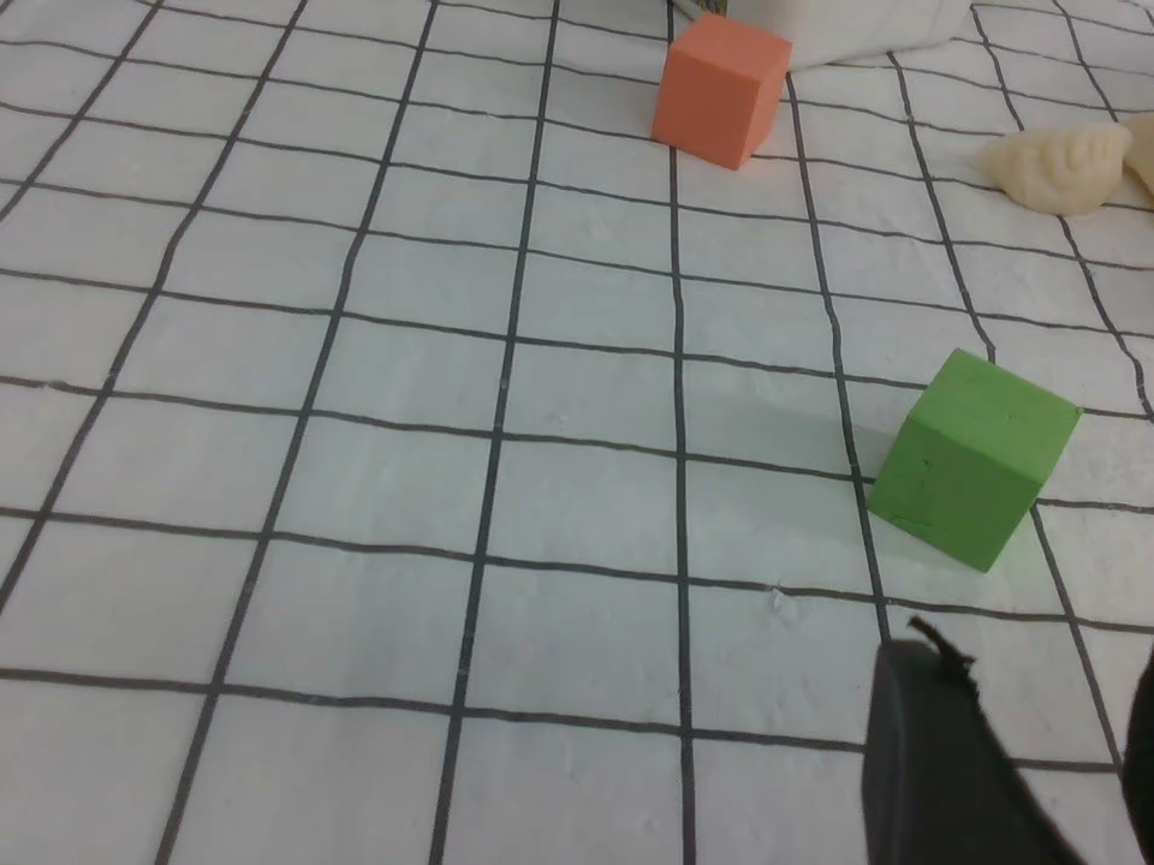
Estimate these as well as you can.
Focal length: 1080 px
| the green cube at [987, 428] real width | 34 millimeters |
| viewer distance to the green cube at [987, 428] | 256 millimeters |
